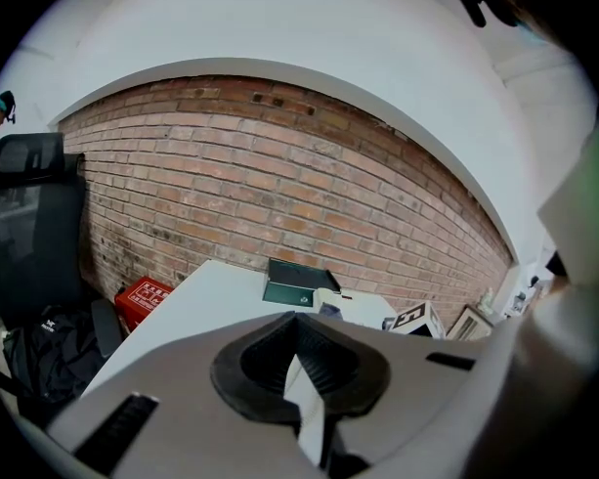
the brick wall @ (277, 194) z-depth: 49.7 centimetres
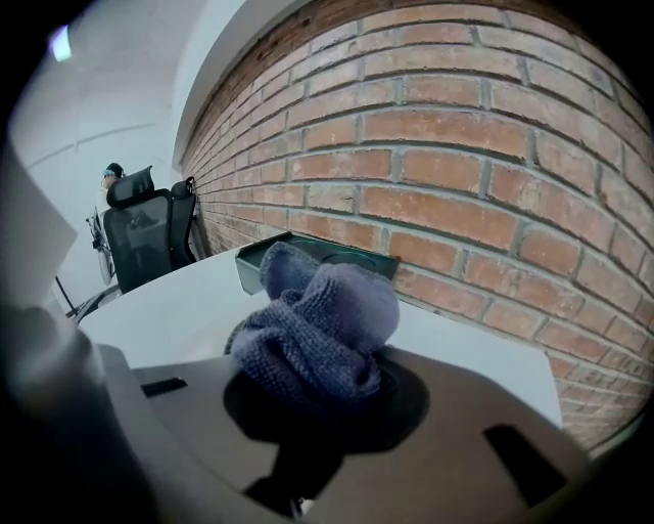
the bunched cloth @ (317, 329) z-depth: 6.8 centimetres
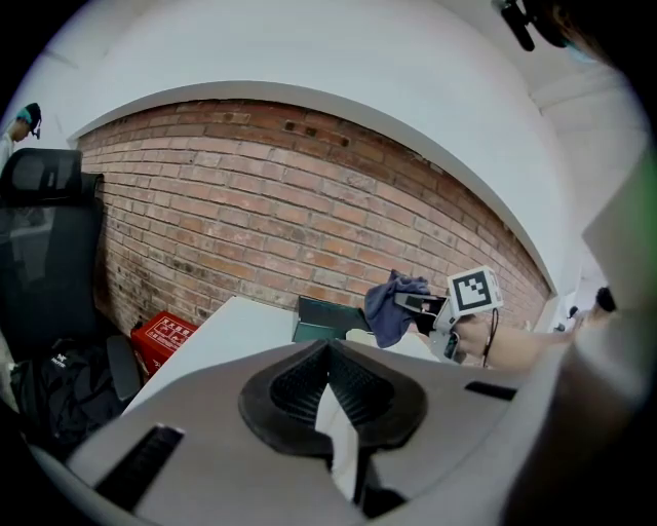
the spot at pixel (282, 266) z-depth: 52.0 centimetres
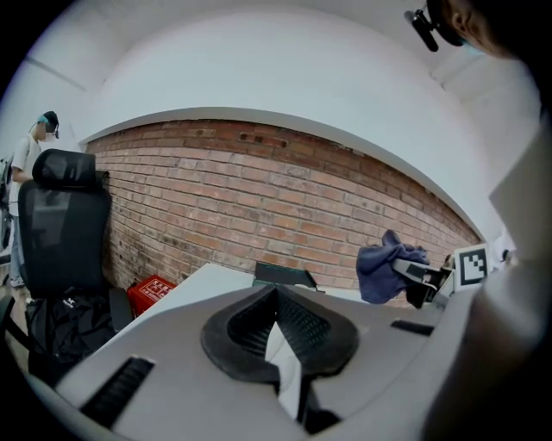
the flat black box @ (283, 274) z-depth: 51.6 centimetres
